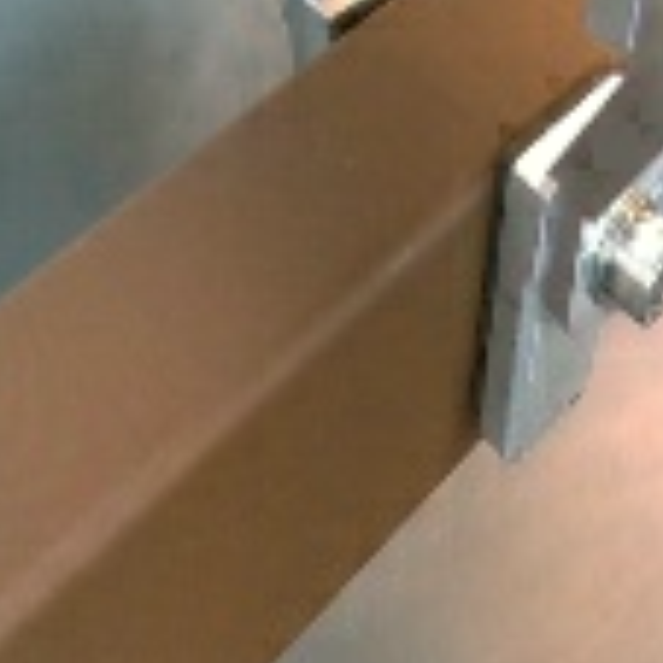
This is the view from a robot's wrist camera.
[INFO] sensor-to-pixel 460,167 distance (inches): 5.1
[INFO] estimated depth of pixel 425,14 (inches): 5.8
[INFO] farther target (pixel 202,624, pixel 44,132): pixel 44,132
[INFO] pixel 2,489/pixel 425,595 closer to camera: pixel 2,489
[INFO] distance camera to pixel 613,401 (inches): 10.2
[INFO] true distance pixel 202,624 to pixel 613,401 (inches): 6.6
